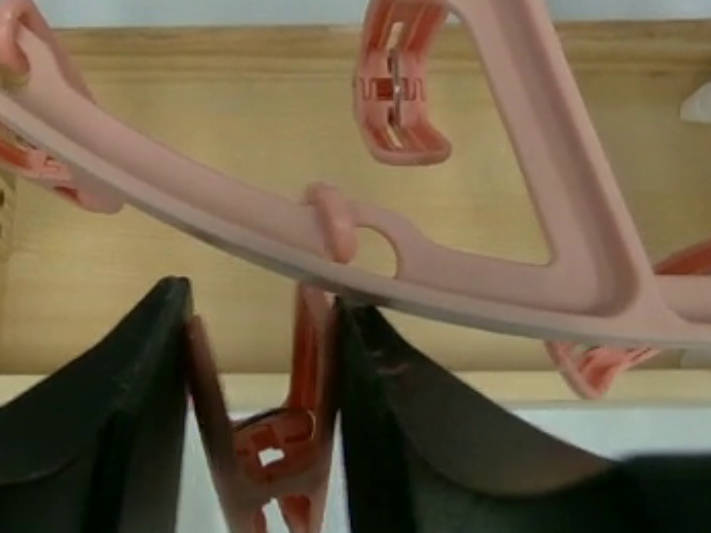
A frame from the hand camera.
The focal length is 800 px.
Between pixel (500, 296) and pixel (265, 275), the lens is nearest to pixel (500, 296).
Measured from the camera, pixel (181, 140) is 52.3cm away.
Seen from the camera, pixel (642, 333) lies at a depth of 11.0cm.
In camera coordinates, pixel (101, 3) has a depth of 55.0cm.
